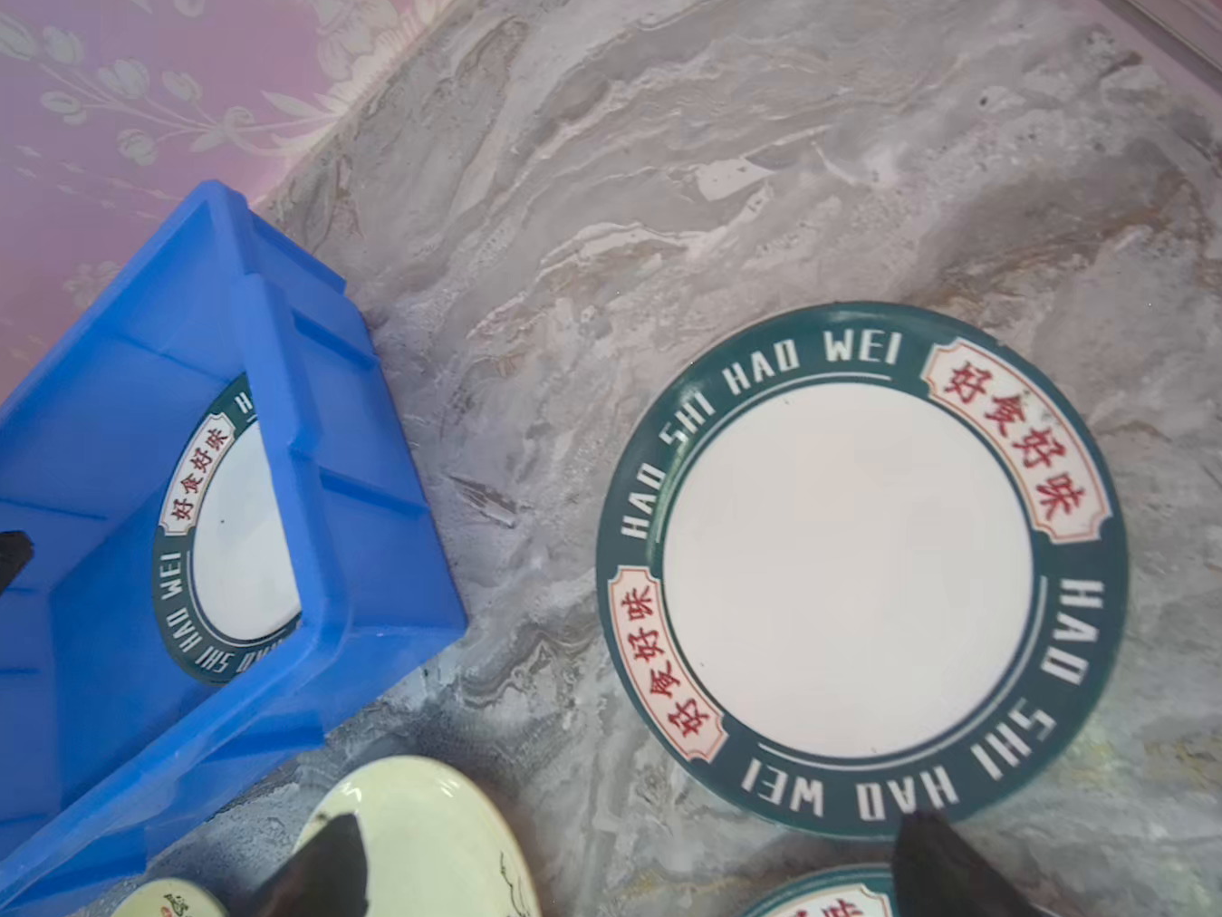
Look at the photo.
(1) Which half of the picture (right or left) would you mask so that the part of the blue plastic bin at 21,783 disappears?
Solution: Left
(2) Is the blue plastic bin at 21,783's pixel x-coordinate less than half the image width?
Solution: Yes
